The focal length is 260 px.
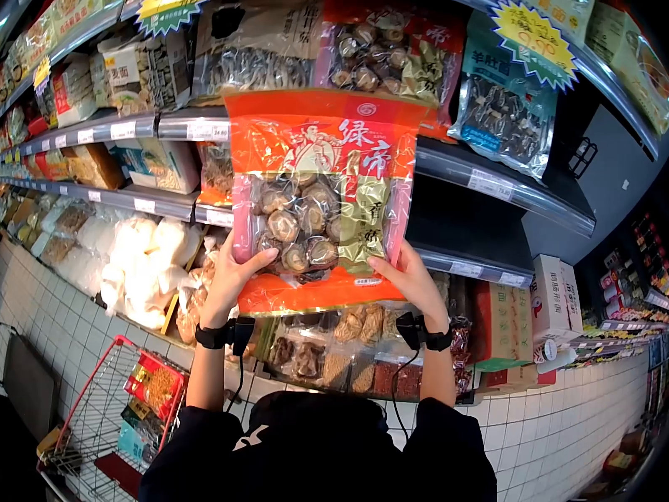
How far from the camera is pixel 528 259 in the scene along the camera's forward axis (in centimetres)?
65.7

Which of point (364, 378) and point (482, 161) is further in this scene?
point (364, 378)

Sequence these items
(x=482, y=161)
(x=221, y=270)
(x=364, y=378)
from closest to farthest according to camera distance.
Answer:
1. (x=221, y=270)
2. (x=482, y=161)
3. (x=364, y=378)

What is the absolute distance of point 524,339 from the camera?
71.2cm

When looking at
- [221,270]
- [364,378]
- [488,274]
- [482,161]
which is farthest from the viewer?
[364,378]

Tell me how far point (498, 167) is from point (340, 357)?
67.0 centimetres

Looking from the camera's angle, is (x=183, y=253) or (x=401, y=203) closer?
(x=401, y=203)

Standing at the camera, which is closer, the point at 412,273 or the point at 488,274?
the point at 412,273

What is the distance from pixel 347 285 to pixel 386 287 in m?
0.064

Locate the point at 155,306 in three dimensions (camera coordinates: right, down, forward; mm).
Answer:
(-615, 196, 719)

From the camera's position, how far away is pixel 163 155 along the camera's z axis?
1.653 ft

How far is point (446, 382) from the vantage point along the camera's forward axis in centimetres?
38.0

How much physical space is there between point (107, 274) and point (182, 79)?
73.4cm

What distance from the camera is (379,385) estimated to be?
707 millimetres

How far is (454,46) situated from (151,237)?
39.19 inches

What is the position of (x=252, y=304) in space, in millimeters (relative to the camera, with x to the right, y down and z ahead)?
(-120, 79, 361)

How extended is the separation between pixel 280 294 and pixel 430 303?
22.0cm

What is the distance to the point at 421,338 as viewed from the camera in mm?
391

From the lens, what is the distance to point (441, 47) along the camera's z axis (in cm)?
31.0

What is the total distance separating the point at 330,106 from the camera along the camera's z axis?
0.314m

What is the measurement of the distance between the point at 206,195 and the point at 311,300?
442 millimetres

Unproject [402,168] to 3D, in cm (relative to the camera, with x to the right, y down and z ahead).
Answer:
(9.8, -11.6, 34.5)

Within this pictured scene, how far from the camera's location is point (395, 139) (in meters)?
0.325
